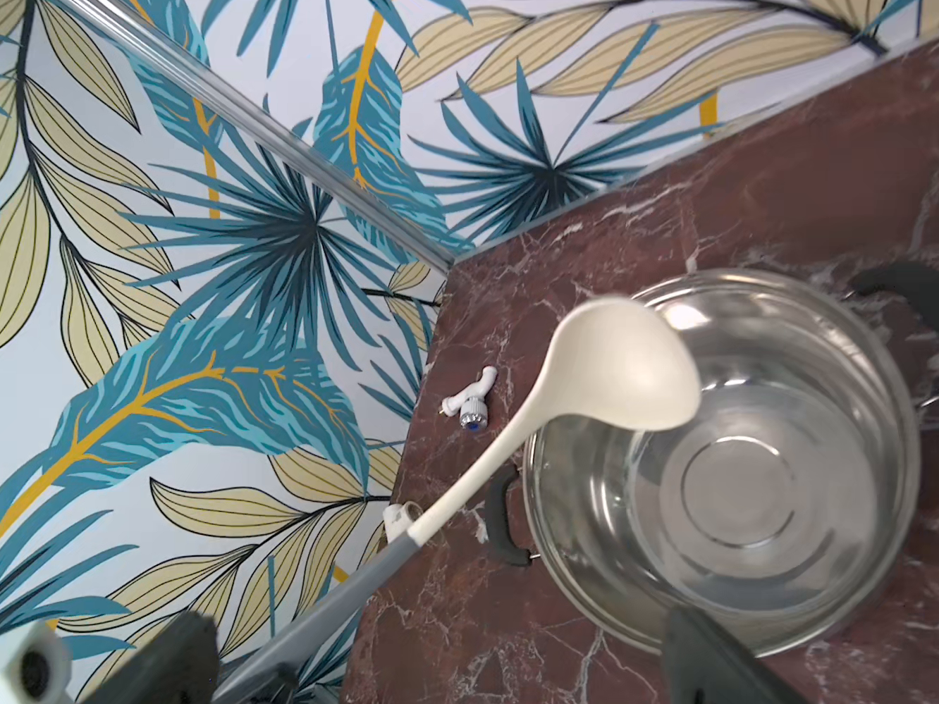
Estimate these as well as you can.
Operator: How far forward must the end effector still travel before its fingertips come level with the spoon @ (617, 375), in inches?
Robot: 5.9 in
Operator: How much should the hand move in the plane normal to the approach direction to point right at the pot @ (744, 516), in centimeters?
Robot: 25.3 cm to the right, then 19.3 cm down
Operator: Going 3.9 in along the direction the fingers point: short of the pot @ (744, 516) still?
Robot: yes
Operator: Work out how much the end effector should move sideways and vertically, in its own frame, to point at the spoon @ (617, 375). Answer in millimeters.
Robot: 91 mm to the right, then 26 mm down
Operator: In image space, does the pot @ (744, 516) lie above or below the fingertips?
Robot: above
